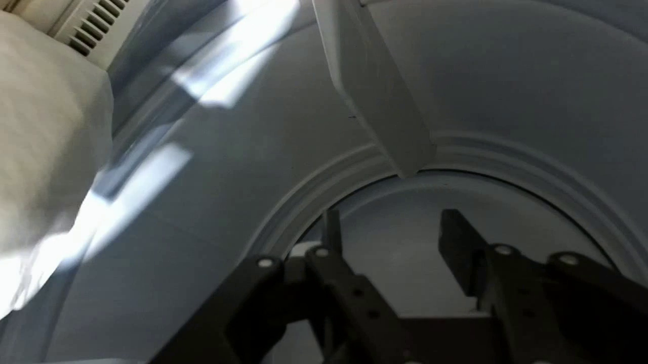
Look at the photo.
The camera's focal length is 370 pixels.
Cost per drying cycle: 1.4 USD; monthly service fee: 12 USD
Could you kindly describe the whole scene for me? The view is inside a grey, rounded drum with a fin sticking out from its wall and patches of bright light on its surface. A pale piece of cloth is at the left, near a light-coloured slotted part in the upper left corner. The black fingers of a gripper reach in from the bottom.
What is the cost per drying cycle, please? 1.4 USD
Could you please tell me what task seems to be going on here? The gripper seems to be loading or unloading a dryer or washing machine.
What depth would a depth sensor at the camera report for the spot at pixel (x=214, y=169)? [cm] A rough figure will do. 58
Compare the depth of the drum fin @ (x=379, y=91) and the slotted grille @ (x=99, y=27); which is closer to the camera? slotted grille
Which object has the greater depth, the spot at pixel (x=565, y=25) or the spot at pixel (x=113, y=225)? spot at pixel (x=113, y=225)
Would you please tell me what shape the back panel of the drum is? The back panel looks round.
